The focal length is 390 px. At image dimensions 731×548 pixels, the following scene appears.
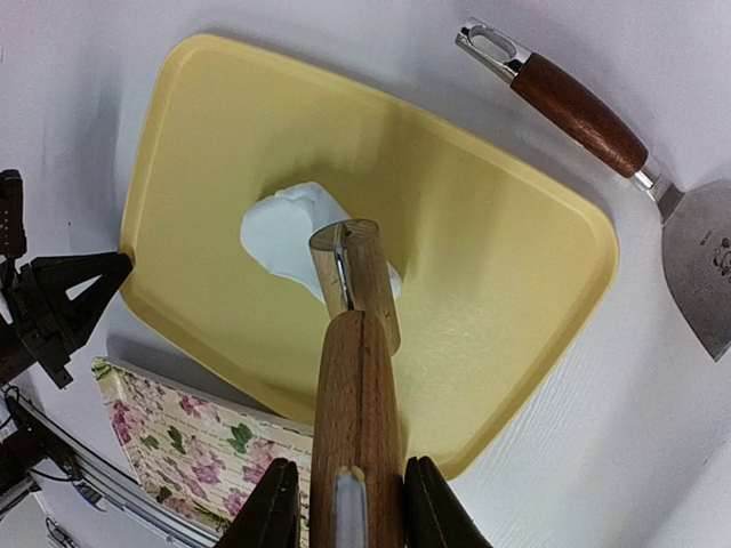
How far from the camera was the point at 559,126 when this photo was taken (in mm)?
170

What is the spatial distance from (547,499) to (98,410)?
47.6 centimetres

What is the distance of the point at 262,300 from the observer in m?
0.262

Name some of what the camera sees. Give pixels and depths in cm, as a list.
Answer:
- wooden roller [356,377]: 10.6 cm
- wooden-handled scraper [575,110]: 15.8 cm
- yellow tray [501,251]: 20.9 cm
- floral tray [189,440]: 31.9 cm

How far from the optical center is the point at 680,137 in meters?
0.159

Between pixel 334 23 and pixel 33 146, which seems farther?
pixel 33 146

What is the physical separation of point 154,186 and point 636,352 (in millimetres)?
350

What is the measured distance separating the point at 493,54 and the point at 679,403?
0.827 ft

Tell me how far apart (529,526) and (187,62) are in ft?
1.445

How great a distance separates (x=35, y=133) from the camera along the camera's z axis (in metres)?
0.293

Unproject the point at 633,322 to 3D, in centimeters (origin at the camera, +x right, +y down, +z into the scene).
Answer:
(16.6, 2.9, 19.6)

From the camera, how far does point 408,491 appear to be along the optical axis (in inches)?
3.30

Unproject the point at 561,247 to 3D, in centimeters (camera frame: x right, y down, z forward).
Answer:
(11.3, -1.5, 19.8)

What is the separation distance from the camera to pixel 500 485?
254 mm

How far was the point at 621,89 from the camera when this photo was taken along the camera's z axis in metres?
0.163

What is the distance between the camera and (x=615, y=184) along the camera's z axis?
0.590ft

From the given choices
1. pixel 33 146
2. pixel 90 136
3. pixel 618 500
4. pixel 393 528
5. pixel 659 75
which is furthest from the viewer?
pixel 33 146

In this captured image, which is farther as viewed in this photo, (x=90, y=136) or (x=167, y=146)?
(x=90, y=136)
